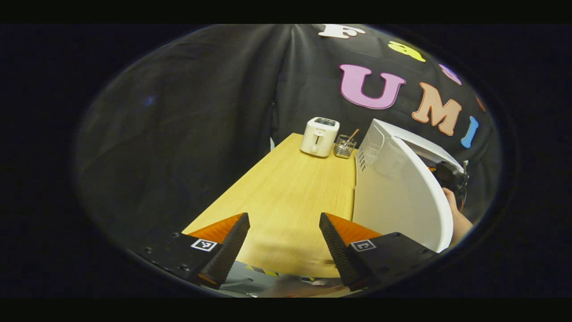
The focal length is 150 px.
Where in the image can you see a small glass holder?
(345, 147)

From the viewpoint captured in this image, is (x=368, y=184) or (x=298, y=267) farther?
(x=368, y=184)

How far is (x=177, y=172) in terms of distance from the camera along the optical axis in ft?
1.191

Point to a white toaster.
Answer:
(319, 136)

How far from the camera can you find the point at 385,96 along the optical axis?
48.0 cm

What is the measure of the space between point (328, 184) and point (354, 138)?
39.5 centimetres

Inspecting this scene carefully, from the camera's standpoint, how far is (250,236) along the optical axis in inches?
10.00

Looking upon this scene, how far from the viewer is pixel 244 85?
461 mm

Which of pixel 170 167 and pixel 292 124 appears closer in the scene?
pixel 170 167

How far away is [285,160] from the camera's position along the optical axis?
0.519 meters

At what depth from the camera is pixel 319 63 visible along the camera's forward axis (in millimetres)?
533

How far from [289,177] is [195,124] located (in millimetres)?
356

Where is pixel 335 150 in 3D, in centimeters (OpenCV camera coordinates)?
(22.1, -6.8, 60.9)

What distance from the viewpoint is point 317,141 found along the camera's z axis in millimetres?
525

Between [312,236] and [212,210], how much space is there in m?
0.239

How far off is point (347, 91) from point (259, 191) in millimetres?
643

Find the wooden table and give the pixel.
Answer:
[286, 197]

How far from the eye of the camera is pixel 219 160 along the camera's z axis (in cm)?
53.2

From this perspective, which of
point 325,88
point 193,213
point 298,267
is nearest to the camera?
point 298,267

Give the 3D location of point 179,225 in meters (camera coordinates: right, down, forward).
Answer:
(-0.433, 0.283, 0.407)
